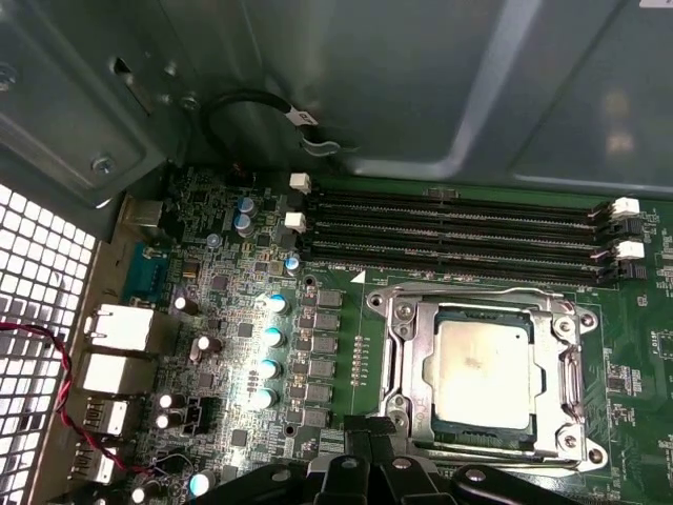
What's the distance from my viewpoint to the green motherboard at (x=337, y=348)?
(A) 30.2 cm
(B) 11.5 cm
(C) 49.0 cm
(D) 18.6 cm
D
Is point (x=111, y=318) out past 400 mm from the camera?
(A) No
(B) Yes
A
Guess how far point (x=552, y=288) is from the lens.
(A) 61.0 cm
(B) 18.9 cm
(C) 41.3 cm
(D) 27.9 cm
B
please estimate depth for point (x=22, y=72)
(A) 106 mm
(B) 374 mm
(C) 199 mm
A
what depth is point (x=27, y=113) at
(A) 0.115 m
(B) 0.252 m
A
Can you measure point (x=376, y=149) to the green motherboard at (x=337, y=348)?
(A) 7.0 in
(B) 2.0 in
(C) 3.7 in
C
